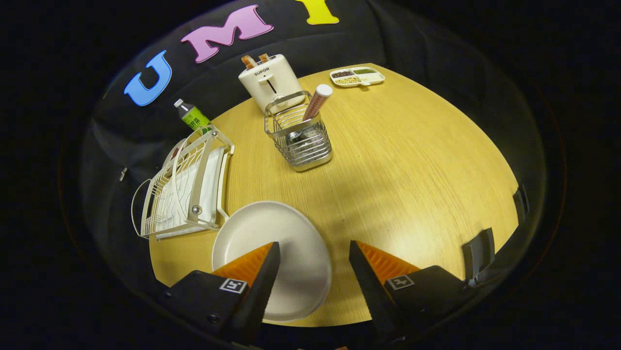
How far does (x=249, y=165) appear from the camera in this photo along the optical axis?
311 mm

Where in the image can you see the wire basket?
(301, 139)

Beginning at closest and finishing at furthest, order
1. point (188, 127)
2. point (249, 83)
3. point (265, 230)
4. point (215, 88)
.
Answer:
1. point (265, 230)
2. point (249, 83)
3. point (215, 88)
4. point (188, 127)

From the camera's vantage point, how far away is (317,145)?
0.21 m

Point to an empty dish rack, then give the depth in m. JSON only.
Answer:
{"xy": [181, 187], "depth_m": 0.351}

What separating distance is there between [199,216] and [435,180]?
44.3 centimetres

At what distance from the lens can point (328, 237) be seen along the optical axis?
0.651 feet

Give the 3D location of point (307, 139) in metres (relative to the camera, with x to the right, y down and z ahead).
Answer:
(-0.009, -0.059, 0.193)

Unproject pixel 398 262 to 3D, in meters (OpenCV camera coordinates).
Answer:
(0.061, 0.069, 0.091)

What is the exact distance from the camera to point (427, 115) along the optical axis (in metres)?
0.24

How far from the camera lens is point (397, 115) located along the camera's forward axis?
0.868ft

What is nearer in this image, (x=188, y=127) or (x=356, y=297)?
(x=356, y=297)

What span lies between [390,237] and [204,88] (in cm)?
83.1

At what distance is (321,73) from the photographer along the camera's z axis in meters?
0.47

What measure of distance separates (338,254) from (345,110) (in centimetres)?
32.0

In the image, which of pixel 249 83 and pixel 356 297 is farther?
pixel 249 83

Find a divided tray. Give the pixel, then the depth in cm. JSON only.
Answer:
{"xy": [357, 76], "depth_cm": 35.3}

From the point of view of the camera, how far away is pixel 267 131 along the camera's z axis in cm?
18.2

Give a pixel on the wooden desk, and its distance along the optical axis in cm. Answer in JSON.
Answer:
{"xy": [412, 160], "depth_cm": 21.4}

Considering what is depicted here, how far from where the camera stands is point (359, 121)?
0.938ft

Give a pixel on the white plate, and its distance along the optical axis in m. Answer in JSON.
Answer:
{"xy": [286, 243], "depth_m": 0.199}

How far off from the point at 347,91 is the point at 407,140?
238 mm

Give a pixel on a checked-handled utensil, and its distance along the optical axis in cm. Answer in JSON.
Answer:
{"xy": [317, 102], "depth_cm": 13.6}
